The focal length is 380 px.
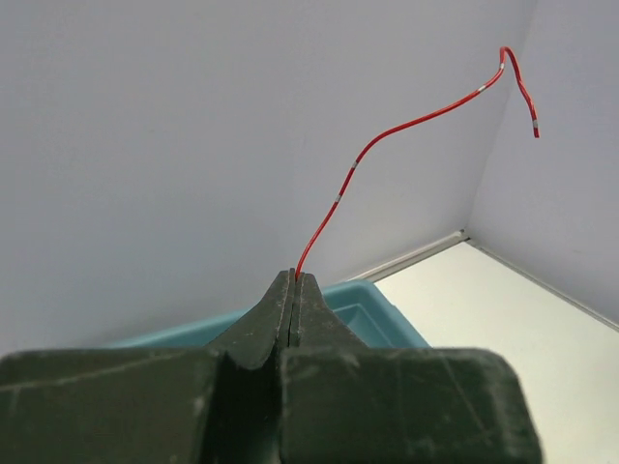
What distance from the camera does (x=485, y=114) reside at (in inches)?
32.25

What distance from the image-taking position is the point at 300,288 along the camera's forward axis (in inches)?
4.80

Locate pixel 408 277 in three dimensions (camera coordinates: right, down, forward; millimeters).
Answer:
(213, 89, 837)

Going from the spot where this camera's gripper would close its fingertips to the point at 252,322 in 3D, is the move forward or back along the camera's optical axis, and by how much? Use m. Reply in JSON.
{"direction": "back", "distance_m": 0.055}

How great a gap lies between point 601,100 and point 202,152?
28.75 inches

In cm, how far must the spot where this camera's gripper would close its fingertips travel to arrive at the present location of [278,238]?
50.8

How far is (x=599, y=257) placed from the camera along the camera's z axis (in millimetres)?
785

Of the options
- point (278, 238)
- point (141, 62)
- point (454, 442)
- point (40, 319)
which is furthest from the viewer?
point (278, 238)

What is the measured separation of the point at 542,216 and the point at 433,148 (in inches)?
12.46

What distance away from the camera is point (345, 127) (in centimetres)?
61.5

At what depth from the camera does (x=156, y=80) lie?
1.391 ft

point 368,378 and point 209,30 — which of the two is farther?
point 209,30

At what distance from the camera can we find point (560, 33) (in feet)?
2.365

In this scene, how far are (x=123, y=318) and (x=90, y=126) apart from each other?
0.287 meters

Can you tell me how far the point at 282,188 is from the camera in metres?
0.606

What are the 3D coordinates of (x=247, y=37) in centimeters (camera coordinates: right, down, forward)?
(-7.9, -24.3, 45.6)

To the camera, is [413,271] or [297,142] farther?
[413,271]

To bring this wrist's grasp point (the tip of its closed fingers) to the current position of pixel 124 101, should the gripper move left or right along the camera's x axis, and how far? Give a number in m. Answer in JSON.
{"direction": "left", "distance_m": 0.203}

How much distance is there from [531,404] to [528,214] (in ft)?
1.527

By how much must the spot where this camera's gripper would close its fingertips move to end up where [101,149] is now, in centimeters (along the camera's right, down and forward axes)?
(-23.5, -11.7, 27.8)

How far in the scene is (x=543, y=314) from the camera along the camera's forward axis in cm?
75.6

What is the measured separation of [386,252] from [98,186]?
1.998 ft

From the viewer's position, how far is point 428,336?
2.276 ft

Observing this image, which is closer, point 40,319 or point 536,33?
point 40,319

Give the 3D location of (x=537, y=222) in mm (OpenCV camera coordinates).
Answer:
(522, -34, 871)

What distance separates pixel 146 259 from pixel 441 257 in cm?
66.1

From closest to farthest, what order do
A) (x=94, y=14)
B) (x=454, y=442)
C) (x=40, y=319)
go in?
(x=454, y=442) < (x=94, y=14) < (x=40, y=319)
